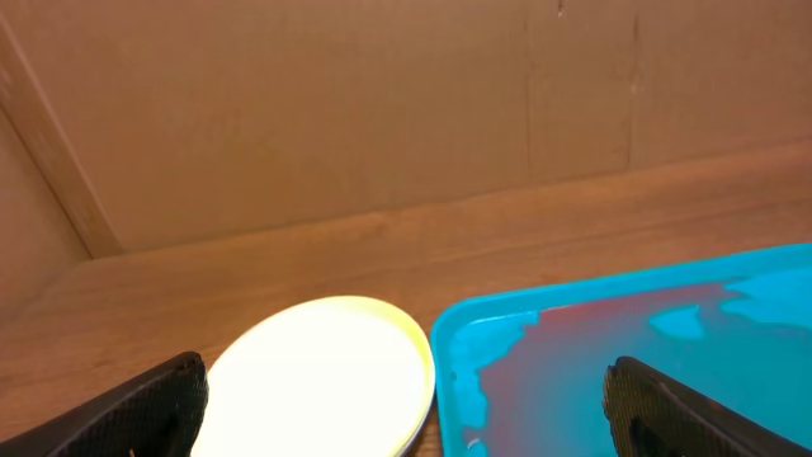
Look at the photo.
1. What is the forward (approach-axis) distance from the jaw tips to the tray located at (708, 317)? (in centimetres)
19.1 cm
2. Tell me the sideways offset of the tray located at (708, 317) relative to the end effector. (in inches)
Right by 9.4 in
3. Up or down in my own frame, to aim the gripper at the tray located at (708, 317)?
Down
